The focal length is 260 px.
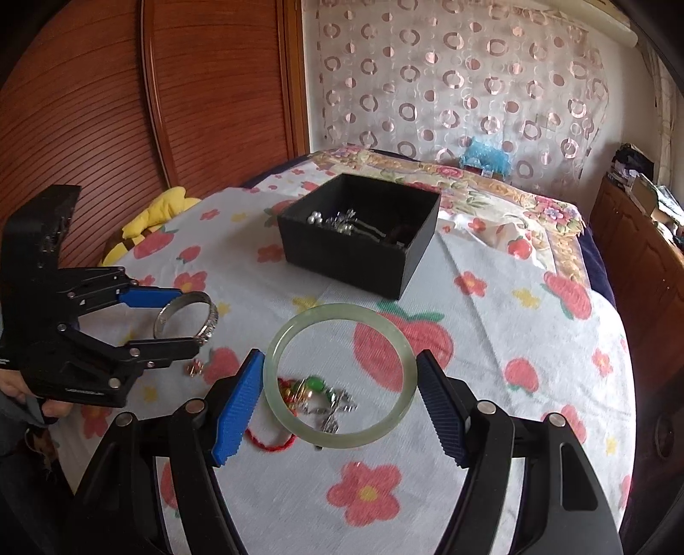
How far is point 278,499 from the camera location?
11.7 centimetres

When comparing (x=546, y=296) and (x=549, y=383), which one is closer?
(x=549, y=383)

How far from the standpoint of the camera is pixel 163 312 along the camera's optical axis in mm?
194

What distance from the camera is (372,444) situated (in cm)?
14.4

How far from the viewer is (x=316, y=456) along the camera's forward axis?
0.139 metres

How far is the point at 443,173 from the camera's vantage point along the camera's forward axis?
1.146 metres

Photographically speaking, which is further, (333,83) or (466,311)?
(333,83)

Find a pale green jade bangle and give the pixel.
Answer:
[273, 376]

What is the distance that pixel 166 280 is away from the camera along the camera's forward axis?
264 mm

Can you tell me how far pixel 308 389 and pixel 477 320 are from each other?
0.154m

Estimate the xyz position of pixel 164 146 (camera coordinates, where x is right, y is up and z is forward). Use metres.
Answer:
(-0.593, 0.476, 0.643)

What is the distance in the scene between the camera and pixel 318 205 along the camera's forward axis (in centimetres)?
28.6

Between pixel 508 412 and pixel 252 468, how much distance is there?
0.589 ft

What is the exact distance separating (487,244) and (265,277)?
729mm

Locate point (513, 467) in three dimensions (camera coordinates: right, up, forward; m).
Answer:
(0.115, -0.120, 0.116)

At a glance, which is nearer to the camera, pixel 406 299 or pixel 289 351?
pixel 289 351

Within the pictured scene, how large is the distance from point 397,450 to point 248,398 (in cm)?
10.4

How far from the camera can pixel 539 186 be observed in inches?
56.25
